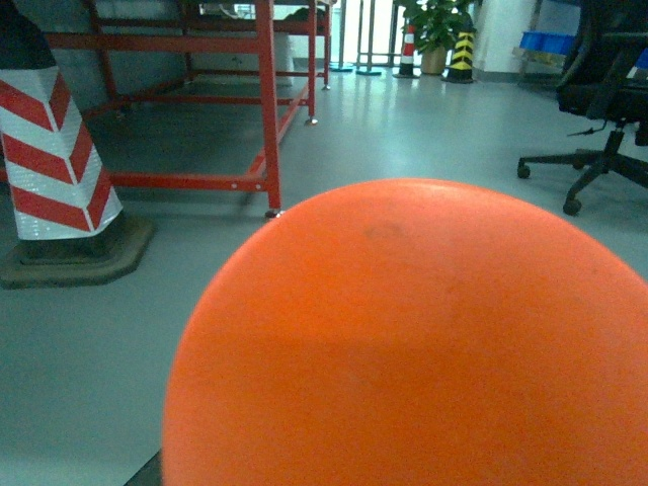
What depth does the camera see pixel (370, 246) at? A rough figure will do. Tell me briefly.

Roughly 8 cm.

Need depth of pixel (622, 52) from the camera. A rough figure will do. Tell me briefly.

131 cm or so.

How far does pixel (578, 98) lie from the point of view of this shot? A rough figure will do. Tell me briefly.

Pixel (578, 98) sits about 149 cm away.

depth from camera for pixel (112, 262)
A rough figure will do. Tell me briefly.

Somewhere near 111 cm.

